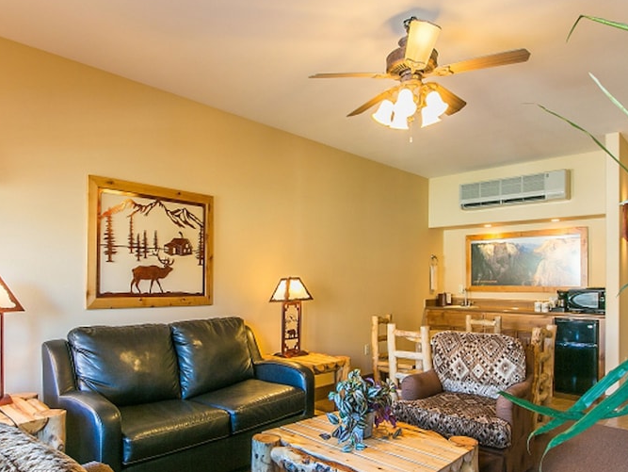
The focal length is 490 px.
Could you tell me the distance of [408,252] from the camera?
21.2 ft

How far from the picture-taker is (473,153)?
5652 mm

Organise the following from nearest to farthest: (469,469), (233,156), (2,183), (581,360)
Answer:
1. (469,469)
2. (2,183)
3. (233,156)
4. (581,360)

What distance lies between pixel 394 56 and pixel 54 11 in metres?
1.94

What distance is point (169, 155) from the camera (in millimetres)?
3899

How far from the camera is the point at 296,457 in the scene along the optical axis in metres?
2.21

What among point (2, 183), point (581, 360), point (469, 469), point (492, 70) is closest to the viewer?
point (469, 469)

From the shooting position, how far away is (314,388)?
365 cm

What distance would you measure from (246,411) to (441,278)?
4603 mm

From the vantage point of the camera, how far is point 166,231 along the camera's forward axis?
3796mm

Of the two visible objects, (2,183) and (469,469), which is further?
(2,183)

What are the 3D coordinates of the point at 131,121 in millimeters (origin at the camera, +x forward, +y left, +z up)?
(3668, 1380, 856)

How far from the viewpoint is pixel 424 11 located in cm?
283

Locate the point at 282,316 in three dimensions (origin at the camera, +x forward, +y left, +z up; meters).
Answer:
(4.42, 0.29, -0.74)

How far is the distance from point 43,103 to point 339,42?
1.97 meters

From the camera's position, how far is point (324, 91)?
12.7 ft

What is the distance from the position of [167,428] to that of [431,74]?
8.35ft

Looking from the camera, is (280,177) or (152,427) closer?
(152,427)

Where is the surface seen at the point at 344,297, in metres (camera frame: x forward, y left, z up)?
(5.40, -0.33, -0.69)

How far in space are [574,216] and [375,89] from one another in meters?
3.20

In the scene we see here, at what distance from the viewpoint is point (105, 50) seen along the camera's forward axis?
3.21 metres

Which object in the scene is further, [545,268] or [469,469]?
[545,268]

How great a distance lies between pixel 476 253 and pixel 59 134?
17.7 ft
